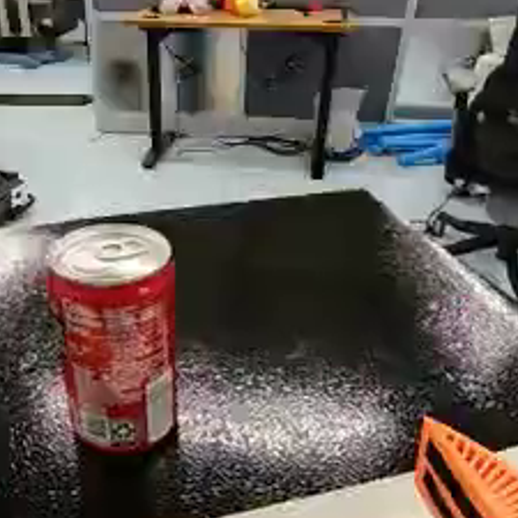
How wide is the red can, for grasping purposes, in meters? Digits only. 0.051
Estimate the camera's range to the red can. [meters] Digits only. 0.249
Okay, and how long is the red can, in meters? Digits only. 0.115
